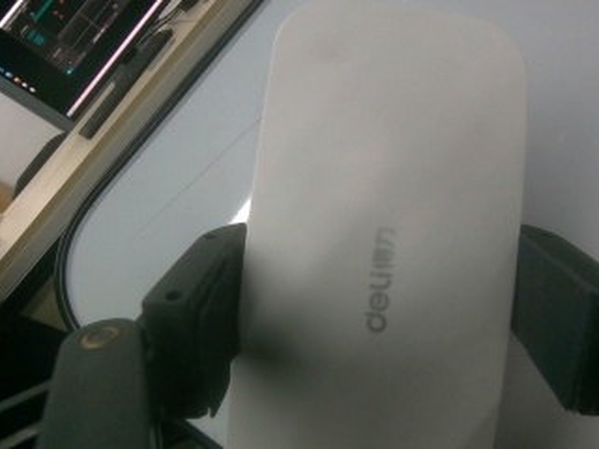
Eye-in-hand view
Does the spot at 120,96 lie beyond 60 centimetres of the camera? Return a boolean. true
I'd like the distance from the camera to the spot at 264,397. 8.7 centimetres
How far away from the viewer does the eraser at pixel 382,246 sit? 8.8 centimetres
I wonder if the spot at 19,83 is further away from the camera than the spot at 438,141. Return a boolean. true
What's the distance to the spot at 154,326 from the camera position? 6.9 centimetres
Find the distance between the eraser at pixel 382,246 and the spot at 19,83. 170.5 centimetres
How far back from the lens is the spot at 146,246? 12.3 centimetres
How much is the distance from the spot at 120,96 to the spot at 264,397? 147.5 centimetres
